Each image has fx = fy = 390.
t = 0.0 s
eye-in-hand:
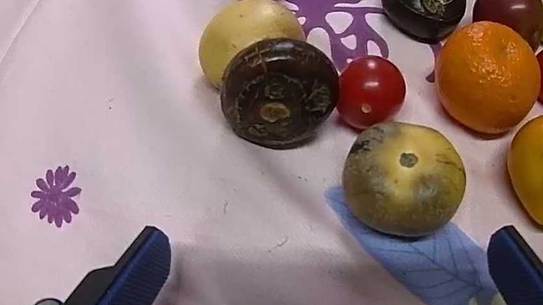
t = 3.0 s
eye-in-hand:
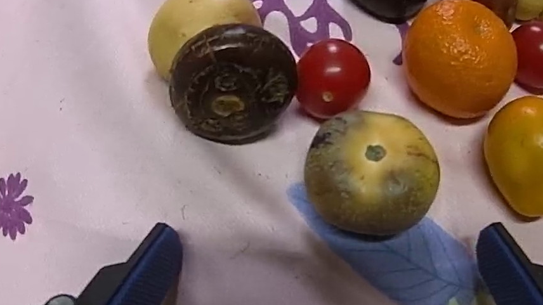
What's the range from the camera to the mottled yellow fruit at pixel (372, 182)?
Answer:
4.2 inches
